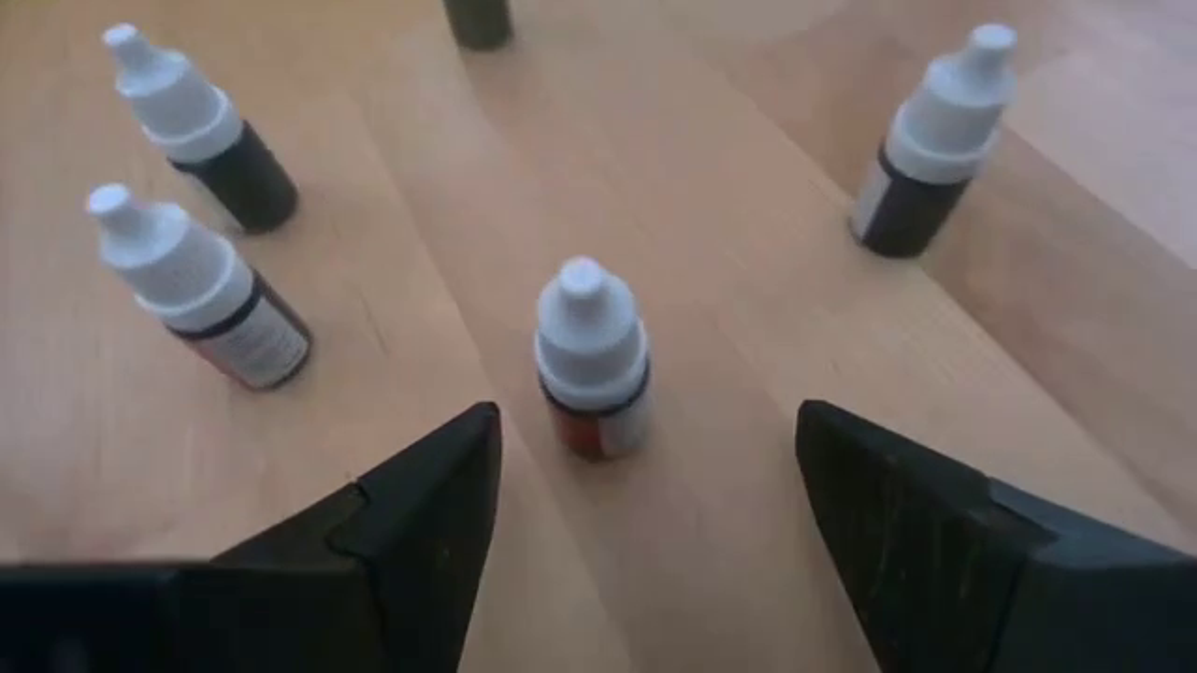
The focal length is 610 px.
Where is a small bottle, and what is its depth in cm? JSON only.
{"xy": [210, 298], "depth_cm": 10.3}
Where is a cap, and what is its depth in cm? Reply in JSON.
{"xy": [591, 339], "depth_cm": 8.1}
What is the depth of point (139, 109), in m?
0.119
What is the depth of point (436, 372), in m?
0.125
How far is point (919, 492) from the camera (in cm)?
7.3
